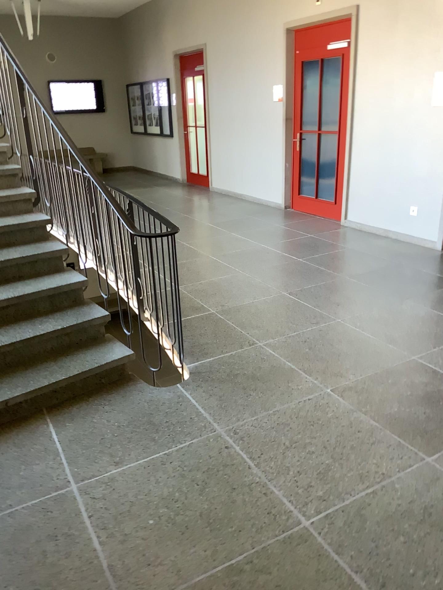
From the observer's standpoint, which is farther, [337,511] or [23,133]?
[23,133]

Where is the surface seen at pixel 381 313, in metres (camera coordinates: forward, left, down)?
(3.68, -1.20, 0.19)

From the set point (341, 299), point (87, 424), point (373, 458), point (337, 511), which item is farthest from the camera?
point (341, 299)

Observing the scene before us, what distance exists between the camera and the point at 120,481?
212 cm

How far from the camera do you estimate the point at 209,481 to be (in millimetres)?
2102

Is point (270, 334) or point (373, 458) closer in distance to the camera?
point (373, 458)

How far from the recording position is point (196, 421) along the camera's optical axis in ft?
8.26

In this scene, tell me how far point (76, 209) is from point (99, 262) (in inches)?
16.9

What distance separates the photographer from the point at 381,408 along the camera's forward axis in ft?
8.41

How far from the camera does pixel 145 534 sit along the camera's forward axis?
1845 mm

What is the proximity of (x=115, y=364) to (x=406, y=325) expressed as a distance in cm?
204

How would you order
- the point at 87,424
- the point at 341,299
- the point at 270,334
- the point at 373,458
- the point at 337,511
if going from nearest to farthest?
the point at 337,511
the point at 373,458
the point at 87,424
the point at 270,334
the point at 341,299

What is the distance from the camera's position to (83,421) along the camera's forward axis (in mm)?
2539

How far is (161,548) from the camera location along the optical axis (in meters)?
1.79

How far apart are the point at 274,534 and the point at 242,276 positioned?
9.55ft

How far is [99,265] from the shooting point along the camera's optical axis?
3096 mm

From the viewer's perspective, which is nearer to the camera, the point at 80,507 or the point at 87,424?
the point at 80,507

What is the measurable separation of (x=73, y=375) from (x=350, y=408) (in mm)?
1526

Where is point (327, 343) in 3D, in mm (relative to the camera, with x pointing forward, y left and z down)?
(3262, -713, 366)

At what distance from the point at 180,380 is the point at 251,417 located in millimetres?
553

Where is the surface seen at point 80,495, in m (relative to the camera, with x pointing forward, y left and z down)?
(2.05, 0.58, 0.87)

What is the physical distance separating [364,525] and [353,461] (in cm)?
36

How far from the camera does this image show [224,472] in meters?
2.15
